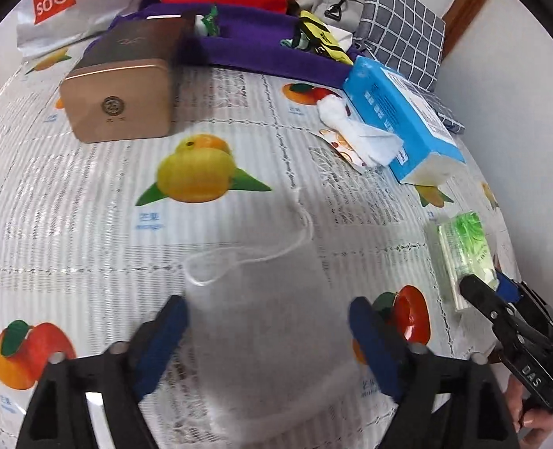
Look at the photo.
### Any fruit-print tablecloth in view?
Yes.

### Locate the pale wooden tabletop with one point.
Not in the image.

